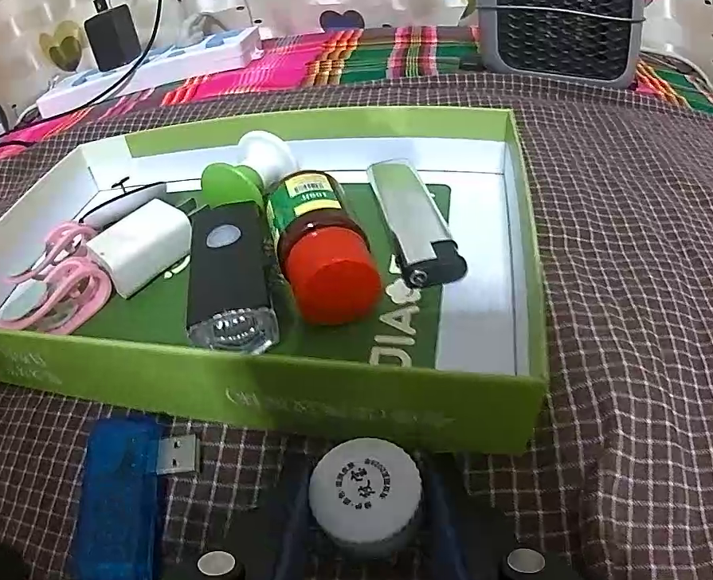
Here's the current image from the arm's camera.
If you stretched a string from the point at x=403, y=219 straight to the point at x=711, y=204, how long would it be? Reply in plain English.
Answer:
I get 16.8 centimeters.
the point at x=258, y=522 further from lens than the point at x=380, y=185
(Y/N)
Answer:
N
What's farther from the viewpoint: the point at x=119, y=499 or the point at x=330, y=199? Reply in plain English.
Answer:
The point at x=330, y=199.
In this image, is the point at x=548, y=527 over 20 centimeters away from the camera? (Y/N)
Answer:
N
